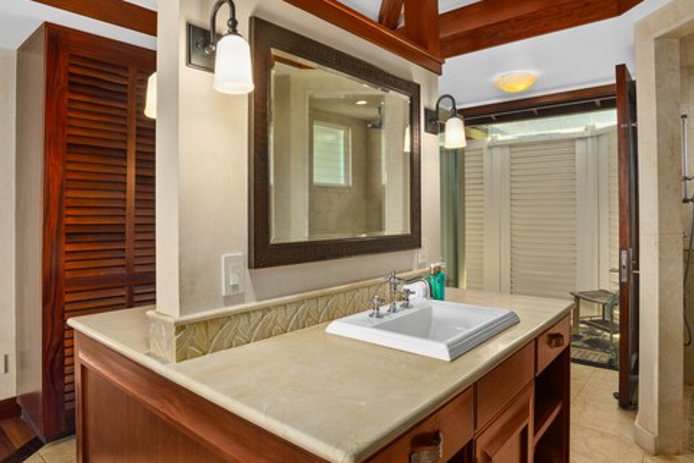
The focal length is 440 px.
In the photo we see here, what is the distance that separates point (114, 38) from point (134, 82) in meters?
0.25

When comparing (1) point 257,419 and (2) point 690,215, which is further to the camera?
(2) point 690,215

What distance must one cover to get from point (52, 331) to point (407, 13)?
2.48 meters

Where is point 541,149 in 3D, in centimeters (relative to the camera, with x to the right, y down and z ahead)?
(203, -86, 465)

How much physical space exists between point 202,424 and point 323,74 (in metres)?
1.24

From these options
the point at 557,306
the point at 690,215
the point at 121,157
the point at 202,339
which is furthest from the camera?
the point at 690,215

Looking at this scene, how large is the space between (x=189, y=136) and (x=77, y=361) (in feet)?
3.17

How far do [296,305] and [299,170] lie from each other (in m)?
0.47

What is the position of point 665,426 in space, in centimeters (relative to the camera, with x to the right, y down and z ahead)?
(166, 101, 238)

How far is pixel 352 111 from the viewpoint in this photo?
1818 millimetres

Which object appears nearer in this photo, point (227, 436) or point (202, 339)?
point (227, 436)

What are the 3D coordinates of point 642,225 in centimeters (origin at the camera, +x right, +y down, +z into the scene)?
(159, -3, 243)

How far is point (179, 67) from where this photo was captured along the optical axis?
1.21 meters

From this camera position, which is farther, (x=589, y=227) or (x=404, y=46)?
(x=589, y=227)

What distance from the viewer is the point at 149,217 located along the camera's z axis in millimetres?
2618

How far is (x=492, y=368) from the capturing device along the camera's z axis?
1.27 meters

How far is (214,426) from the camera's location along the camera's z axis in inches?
40.7

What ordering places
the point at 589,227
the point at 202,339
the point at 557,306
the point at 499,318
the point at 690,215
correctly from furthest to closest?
the point at 589,227
the point at 690,215
the point at 557,306
the point at 499,318
the point at 202,339

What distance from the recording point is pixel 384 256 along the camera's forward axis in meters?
1.99

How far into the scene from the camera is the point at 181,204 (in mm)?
1214

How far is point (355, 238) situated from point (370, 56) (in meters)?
0.78

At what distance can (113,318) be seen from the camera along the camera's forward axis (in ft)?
5.39

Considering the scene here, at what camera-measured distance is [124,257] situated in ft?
8.34
